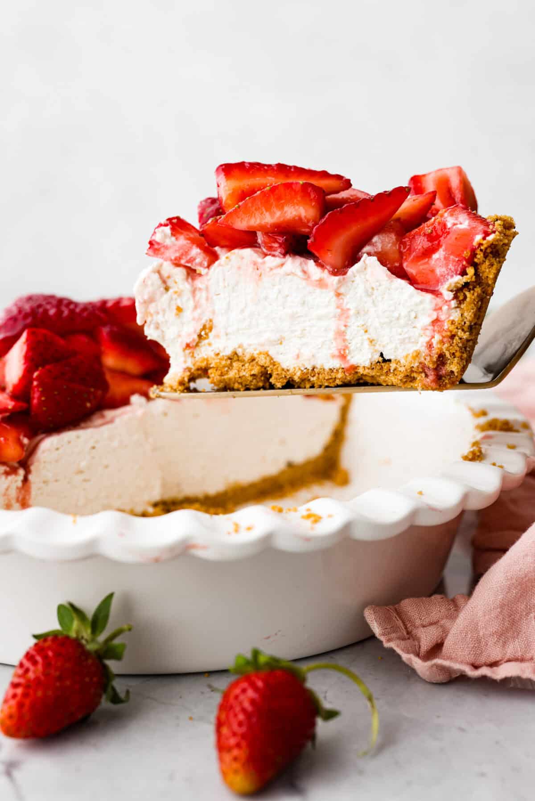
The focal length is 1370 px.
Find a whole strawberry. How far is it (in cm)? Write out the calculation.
Position in the image: (270, 718)
Edges: (220, 768), (330, 662)
Size in the image = sqrt((330 - 220)^2 + (768 - 662)^2) = 153 px
Physical size ≈ 4.0 cm
Distance from the camera = focal length * physical size / size in the image = 1370 * 4.0 / 153 = 35.8 cm
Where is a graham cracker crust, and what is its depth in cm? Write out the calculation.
Position in the image: (380, 372)
Edges: (161, 389), (491, 295)
Size in the image = sqrt((491 - 161)^2 + (389 - 295)^2) = 343 px
Physical size ≈ 11.4 cm
Distance from the camera = focal length * physical size / size in the image = 1370 * 11.4 / 343 = 45.5 cm
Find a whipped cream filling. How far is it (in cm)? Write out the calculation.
Position in the image: (286, 312)
Edges: (137, 305), (450, 317)
Size in the image = sqrt((450 - 137)^2 + (317 - 305)^2) = 313 px
Physical size ≈ 10.5 cm
Distance from the camera = focal length * physical size / size in the image = 1370 * 10.5 / 313 = 46.0 cm
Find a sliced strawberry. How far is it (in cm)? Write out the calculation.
Position in the image: (265, 177)
Edges: (216, 180), (347, 179)
Size in the image = sqrt((347 - 216)^2 + (180 - 179)^2) = 131 px
Physical size ≈ 4.3 cm
Distance from the camera = focal length * physical size / size in the image = 1370 * 4.3 / 131 = 45.0 cm
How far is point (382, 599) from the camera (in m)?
0.436
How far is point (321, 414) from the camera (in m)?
0.566
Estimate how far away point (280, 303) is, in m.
0.460
